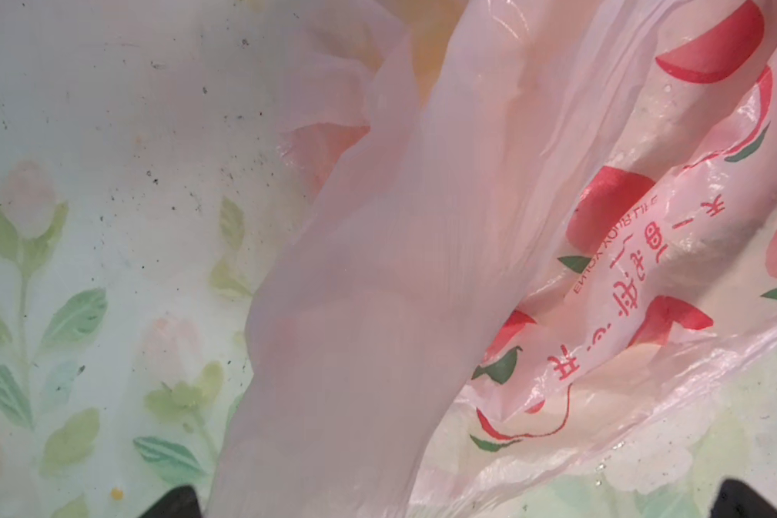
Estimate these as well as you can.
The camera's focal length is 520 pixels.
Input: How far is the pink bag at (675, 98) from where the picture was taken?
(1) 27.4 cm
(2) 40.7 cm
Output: (1) 27.4 cm
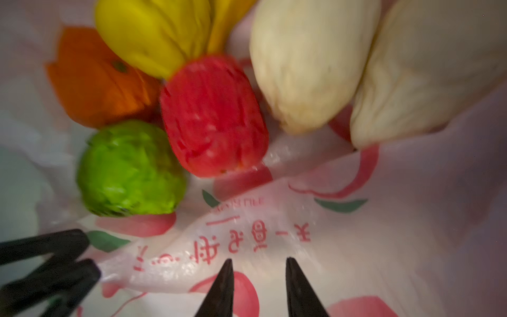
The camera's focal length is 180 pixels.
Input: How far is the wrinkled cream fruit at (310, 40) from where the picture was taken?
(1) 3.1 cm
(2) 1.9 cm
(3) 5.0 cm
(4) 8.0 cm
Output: (4) 8.0 cm
